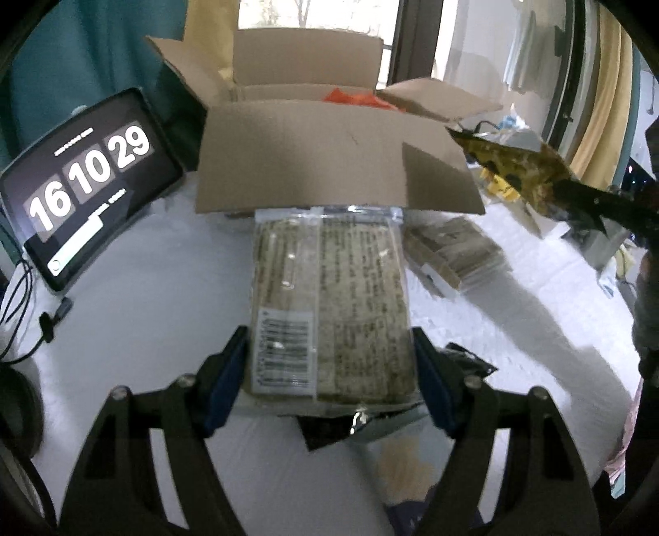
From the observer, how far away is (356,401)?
9.6 cm

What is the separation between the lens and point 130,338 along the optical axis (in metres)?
0.15

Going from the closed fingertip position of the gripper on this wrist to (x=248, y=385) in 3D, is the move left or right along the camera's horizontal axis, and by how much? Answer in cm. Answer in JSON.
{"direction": "left", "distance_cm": 3.4}

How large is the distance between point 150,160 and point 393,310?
0.34m

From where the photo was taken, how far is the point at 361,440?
0.13 m

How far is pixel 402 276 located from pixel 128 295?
232mm

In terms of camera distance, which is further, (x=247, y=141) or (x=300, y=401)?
(x=247, y=141)

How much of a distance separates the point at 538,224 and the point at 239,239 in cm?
46.2

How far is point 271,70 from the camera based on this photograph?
1.076 feet

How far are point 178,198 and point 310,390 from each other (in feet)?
0.99

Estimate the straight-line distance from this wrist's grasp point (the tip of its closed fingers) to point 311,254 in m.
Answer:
0.04

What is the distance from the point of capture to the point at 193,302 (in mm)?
190

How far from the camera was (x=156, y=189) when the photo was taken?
26.9 cm

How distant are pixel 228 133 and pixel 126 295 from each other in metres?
0.17

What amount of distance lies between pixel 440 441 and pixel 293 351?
0.12 m

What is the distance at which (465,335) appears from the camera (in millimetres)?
194

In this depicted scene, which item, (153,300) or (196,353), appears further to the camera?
(153,300)

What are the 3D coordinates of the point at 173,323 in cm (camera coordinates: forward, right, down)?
(17.3, -12.5, 4.7)

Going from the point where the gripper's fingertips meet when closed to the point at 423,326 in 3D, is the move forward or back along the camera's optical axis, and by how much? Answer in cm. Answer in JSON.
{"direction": "forward", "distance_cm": 6.9}

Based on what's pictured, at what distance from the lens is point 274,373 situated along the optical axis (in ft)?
0.33

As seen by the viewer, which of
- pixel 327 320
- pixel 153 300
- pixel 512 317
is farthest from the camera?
pixel 512 317

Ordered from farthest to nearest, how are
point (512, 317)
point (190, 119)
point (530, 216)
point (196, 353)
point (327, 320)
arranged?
1. point (530, 216)
2. point (190, 119)
3. point (512, 317)
4. point (196, 353)
5. point (327, 320)

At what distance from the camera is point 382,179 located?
0.18m

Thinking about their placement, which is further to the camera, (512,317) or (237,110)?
(512,317)

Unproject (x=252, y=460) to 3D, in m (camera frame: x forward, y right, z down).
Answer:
(0.116, -0.046, 0.120)

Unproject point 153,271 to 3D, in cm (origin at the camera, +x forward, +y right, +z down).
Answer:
(20.4, -16.9, 0.6)

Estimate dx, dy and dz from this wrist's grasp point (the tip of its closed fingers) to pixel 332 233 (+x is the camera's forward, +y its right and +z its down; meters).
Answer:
(0.010, 0.003, -0.052)
